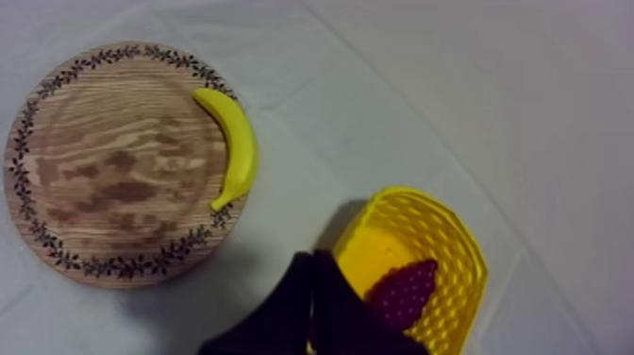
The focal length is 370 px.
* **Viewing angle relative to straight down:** 30°
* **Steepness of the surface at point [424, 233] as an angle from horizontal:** 82°
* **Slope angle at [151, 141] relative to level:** 1°
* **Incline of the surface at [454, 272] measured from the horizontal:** 76°
